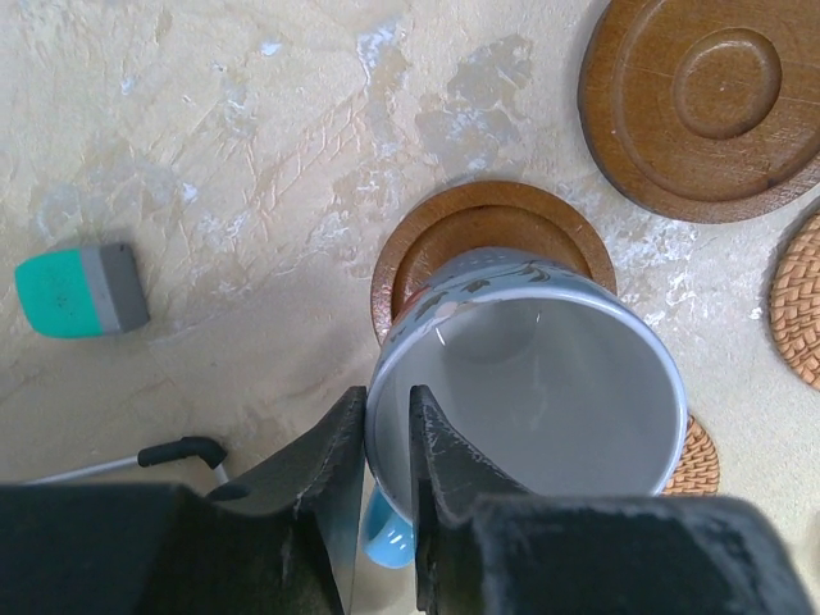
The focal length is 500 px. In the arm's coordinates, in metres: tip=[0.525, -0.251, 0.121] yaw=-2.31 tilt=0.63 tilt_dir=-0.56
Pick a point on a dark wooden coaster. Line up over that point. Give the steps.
Dark wooden coaster: pixel (698, 95)
Where the gripper would land: (388, 395)
Offset right in the picture ≈ 0.112 m
Offset up in the picture ≈ 0.100 m
Picture right, in the arm's axes = (cos(yaw), sin(yaw)) = (cos(-2.31), sin(-2.31)) = (-0.674, -0.739)
Picture up, in the arm's axes = (-sin(yaw), cos(yaw)) = (0.739, -0.674)
Move = offset right × picture right + offset up × picture up = 0.112 × (-0.674, -0.739) + 0.100 × (0.739, -0.674) = (-0.002, -0.150) m
New position = tip + move = (0.525, -0.251) + (-0.002, -0.150) = (0.523, -0.401) m
Length of the move = √((-0.002)² + (-0.150)²) = 0.150 m
Lined up to begin with (within 0.02 m)? 0.150 ≥ 0.02, so no
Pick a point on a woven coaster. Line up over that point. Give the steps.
Woven coaster: pixel (796, 288)
Where the gripper would land: (388, 395)
Offset right in the picture ≈ 0.163 m
Offset up in the picture ≈ 0.021 m
Picture right, in the arm's axes = (cos(yaw), sin(yaw)) = (cos(-2.31), sin(-2.31)) = (-0.674, -0.739)
Picture up, in the arm's axes = (-sin(yaw), cos(yaw)) = (0.739, -0.674)
Move = offset right × picture right + offset up × picture up = 0.163 × (-0.674, -0.739) + 0.021 × (0.739, -0.674) = (-0.094, -0.135) m
New position = tip + move = (0.525, -0.251) + (-0.094, -0.135) = (0.431, -0.386) m
Length of the move = √((-0.094)² + (-0.135)²) = 0.165 m
Lined up to begin with (within 0.02 m)? 0.165 ≥ 0.02, so no
